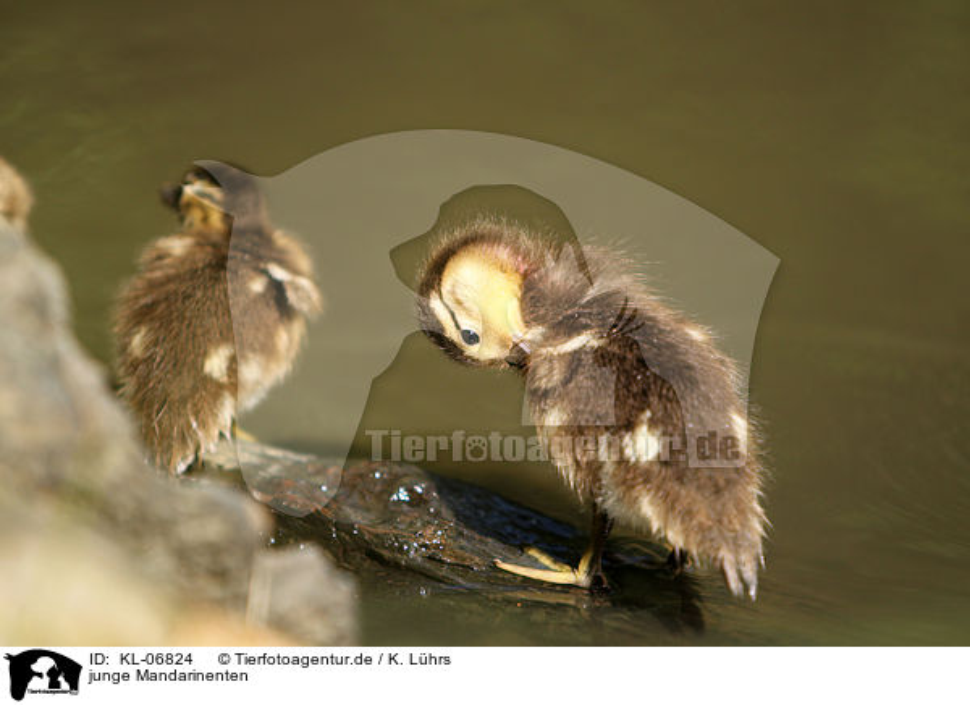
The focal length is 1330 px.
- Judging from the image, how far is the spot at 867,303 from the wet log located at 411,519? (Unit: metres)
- 0.214 metres.
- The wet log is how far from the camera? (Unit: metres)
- 0.386 metres.
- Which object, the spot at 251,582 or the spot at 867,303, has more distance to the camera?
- The spot at 867,303.
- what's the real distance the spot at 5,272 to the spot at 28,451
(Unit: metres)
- 0.035 metres.
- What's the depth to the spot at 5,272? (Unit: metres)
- 0.247 metres.
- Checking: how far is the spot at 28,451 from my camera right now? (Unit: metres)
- 0.237 metres.
